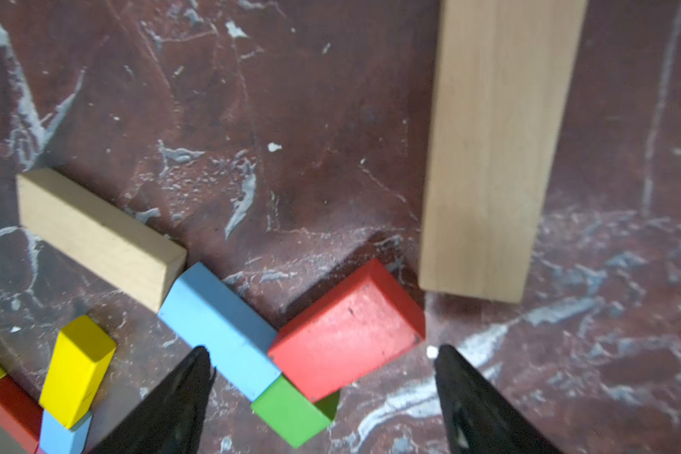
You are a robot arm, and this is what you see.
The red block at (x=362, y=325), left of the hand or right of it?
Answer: right
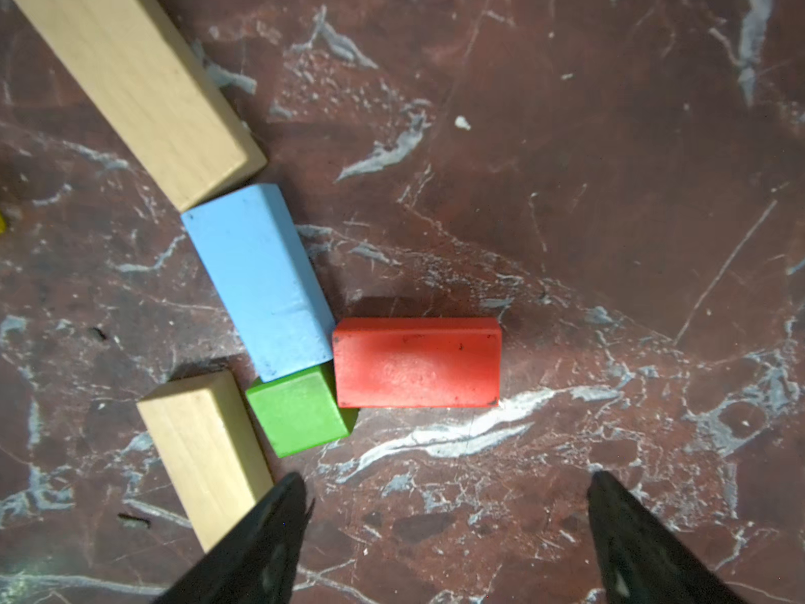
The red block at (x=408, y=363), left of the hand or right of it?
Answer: left
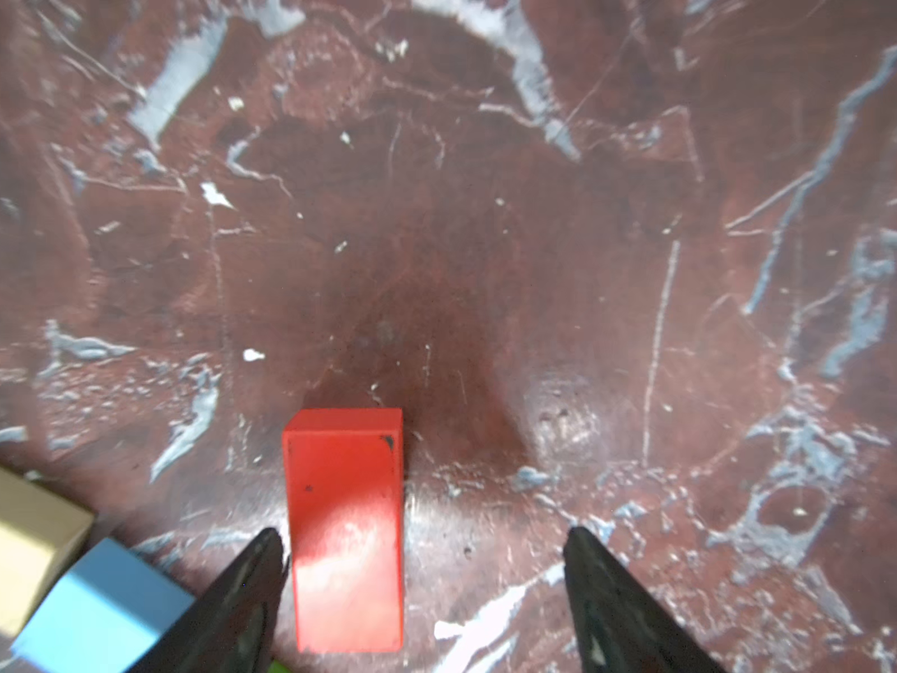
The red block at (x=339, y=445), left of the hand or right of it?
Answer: left
